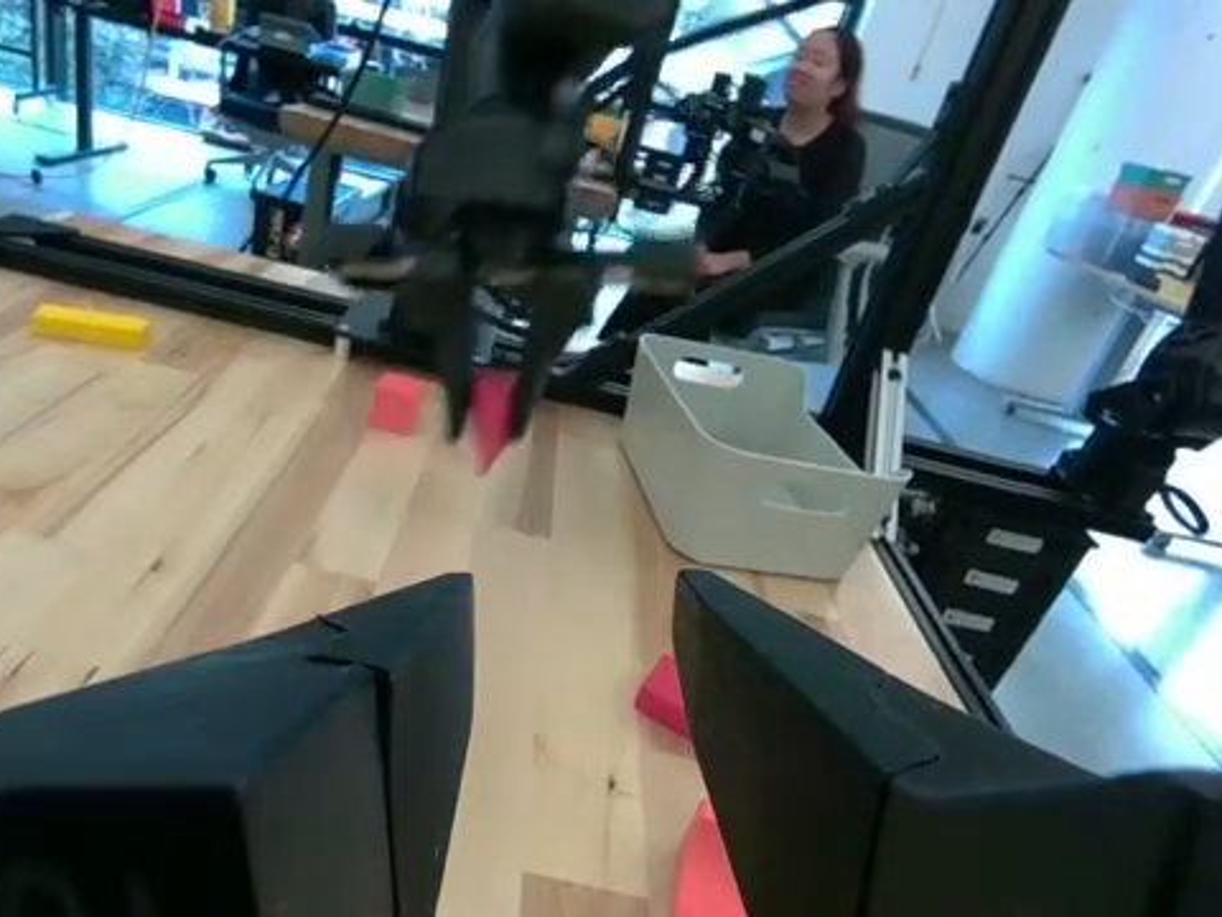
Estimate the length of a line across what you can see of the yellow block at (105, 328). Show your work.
Real size ≈ 8.0 cm
Edges: (31, 318), (147, 335)
Size in the image = √((147 - 31)² + (335 - 318)²) = 117 px
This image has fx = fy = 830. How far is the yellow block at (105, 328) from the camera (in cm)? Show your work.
Depth = focal length · real size / size in the image = 830 · 8.0 / 117 = 56.8 cm
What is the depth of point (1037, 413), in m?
3.800
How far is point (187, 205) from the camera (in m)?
3.678
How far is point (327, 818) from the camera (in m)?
0.048
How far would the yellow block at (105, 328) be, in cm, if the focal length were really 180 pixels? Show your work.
Depth = focal length · real size / size in the image = 180 · 8.0 / 117 = 12.3 cm
